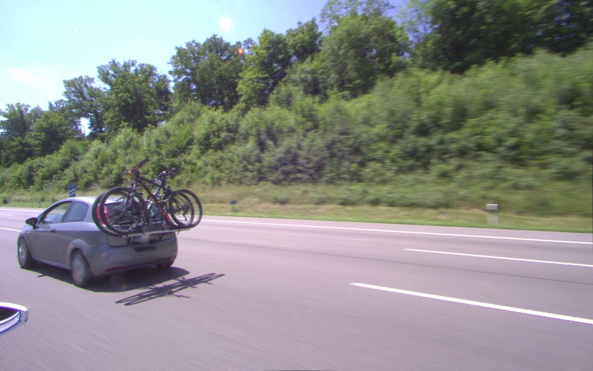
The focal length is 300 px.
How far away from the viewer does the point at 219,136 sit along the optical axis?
34964mm

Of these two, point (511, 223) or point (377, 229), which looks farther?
point (511, 223)

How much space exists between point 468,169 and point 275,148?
15.5 m

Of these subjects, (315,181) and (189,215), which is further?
(315,181)

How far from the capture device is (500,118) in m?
20.1

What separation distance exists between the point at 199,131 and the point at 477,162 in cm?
2985

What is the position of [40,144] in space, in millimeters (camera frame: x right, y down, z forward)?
(-63622, -11161, 75180)

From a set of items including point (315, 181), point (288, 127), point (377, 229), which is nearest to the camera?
point (377, 229)

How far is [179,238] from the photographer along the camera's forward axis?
4.22 meters

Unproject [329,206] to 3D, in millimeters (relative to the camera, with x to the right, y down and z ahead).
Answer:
(2201, 976, 20459)

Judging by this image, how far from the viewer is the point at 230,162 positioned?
2956 cm

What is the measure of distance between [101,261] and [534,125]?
22462mm

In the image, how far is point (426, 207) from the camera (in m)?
17.4

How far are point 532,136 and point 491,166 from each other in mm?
3061

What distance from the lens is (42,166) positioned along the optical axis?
54.1m

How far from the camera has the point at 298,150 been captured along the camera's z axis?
25.7 metres

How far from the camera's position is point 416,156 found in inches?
804

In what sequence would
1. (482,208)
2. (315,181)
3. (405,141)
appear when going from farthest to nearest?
1. (315,181)
2. (405,141)
3. (482,208)

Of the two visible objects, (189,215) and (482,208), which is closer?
(189,215)

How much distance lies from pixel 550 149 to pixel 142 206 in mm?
21090

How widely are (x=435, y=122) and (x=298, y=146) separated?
35.2ft

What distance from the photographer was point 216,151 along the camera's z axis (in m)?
33.2

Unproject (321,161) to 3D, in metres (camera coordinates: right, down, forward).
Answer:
(1.89, -2.23, 23.68)
